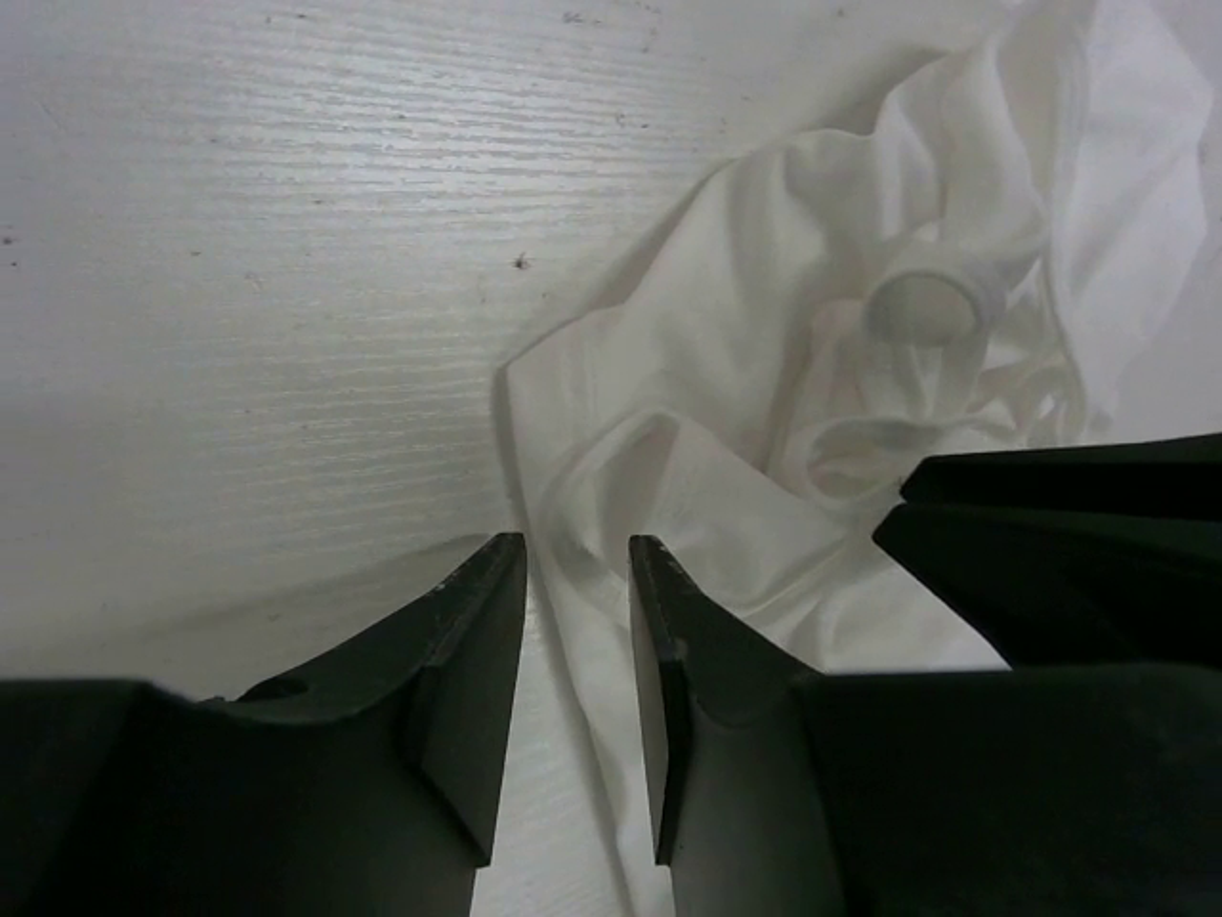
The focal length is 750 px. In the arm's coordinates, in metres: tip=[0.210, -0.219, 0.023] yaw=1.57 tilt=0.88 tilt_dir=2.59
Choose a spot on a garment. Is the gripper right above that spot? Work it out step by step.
Garment: at (802, 344)
Spot straight below the gripper: (550, 541)
Error right in the picture ≈ 0.058 m
Error up in the picture ≈ 0.041 m
Picture right, in the arm's axes = (cos(yaw), sin(yaw)) = (cos(1.57), sin(1.57)) = (0.001, 1.000)
Picture up, in the arm's axes = (-sin(yaw), cos(yaw)) = (-1.000, 0.001)
Move = error right · picture right + error up · picture up = 0.058 · (0.001, 1.000) + 0.041 · (-1.000, 0.001) = (-0.041, 0.058) m
Goal = tip + move = (0.210, -0.219) + (-0.041, 0.058) = (0.169, -0.161) m
Distance to move = √((-0.041)² + 0.058²) = 0.071 m
Lined up (within 0.02 m)? 0.071 ≥ 0.02, so no
